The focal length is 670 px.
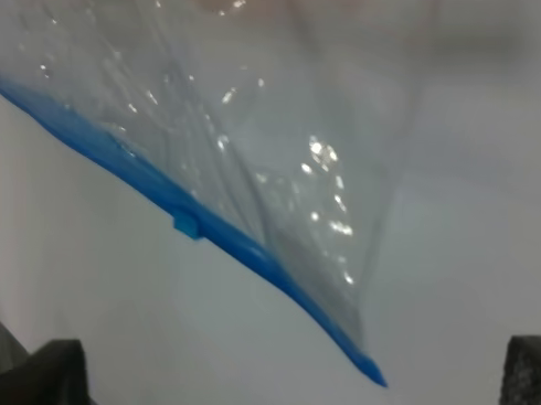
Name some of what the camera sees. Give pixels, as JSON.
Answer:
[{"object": "strip", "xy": [142, 172]}, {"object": "small blue slider", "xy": [189, 225]}]

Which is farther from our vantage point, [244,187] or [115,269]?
[115,269]

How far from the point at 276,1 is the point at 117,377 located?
26.3 centimetres

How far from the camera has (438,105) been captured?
0.172 m

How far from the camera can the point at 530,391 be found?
0.113 metres

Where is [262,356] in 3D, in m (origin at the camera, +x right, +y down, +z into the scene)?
(-0.003, 0.062, 0.270)

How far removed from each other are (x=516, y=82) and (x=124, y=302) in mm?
251

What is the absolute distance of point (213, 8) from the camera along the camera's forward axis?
0.741 ft

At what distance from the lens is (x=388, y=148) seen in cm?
18.8

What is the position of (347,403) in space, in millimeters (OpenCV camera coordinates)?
(27, 71, 237)

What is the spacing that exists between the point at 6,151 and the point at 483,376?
12.77 inches

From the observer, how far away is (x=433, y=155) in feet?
0.584

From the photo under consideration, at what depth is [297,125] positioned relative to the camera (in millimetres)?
212

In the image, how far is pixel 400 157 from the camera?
0.186 m

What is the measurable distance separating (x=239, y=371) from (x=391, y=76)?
15.7 centimetres

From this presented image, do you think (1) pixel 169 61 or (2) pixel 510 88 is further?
(1) pixel 169 61

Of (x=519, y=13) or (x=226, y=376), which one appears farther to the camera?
(x=226, y=376)

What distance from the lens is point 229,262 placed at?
26.7cm
